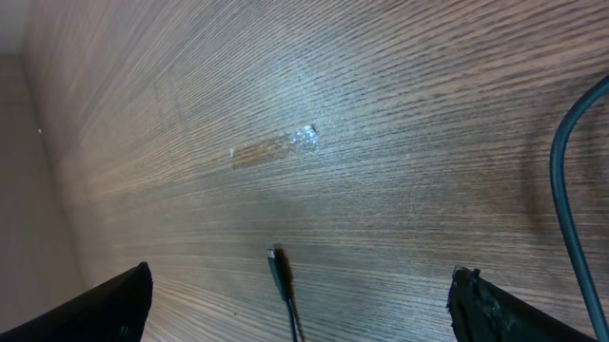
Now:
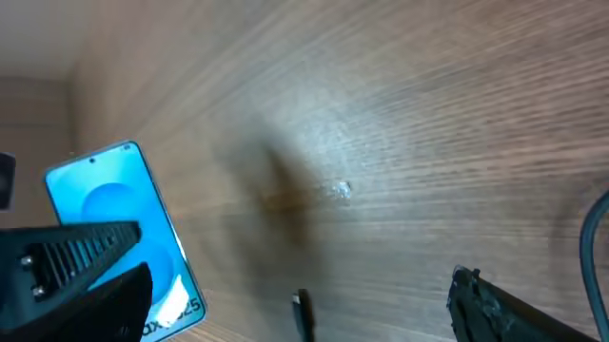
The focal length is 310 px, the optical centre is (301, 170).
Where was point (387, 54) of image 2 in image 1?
out of view
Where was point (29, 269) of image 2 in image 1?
moved
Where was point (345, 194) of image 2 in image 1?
[311, 138]
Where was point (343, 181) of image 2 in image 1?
[307, 125]
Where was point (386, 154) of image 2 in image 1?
[350, 88]
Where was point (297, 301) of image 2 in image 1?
[272, 256]
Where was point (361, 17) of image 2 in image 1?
out of view
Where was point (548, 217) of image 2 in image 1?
[519, 136]
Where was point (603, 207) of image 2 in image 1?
[575, 116]
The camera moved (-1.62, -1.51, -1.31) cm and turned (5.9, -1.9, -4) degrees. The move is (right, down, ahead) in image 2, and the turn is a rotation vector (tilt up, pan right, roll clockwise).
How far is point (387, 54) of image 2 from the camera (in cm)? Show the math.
Same point in image 1: out of view, so can't triangulate
Estimated depth ≈ 17.9 cm
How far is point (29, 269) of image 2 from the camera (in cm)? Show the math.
Same point in image 1: it moved, so can't triangulate
Estimated depth ≈ 18.7 cm
